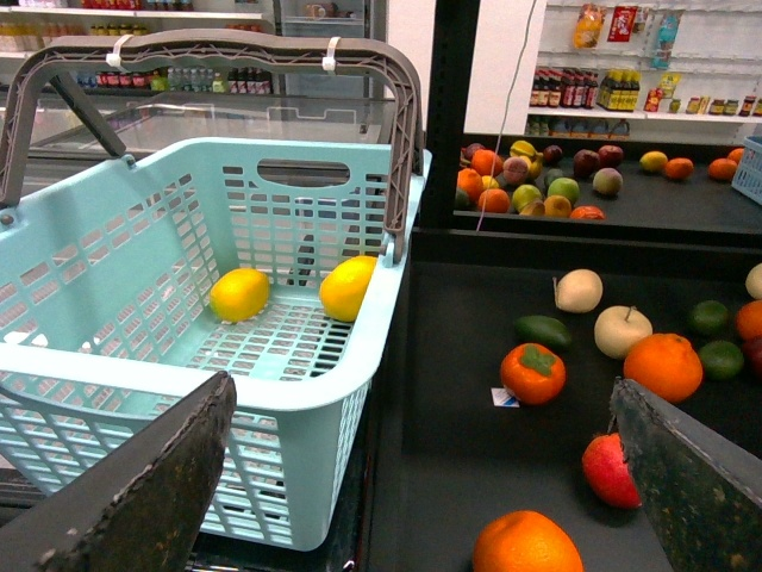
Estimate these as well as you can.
**The turquoise basket at (305,364) is where the persimmon has to end up. Which way does it move, left or right?
(A) left
(B) right**
A

**Is the persimmon narrower than a width of 3.6 cm?
(A) No
(B) Yes**
A

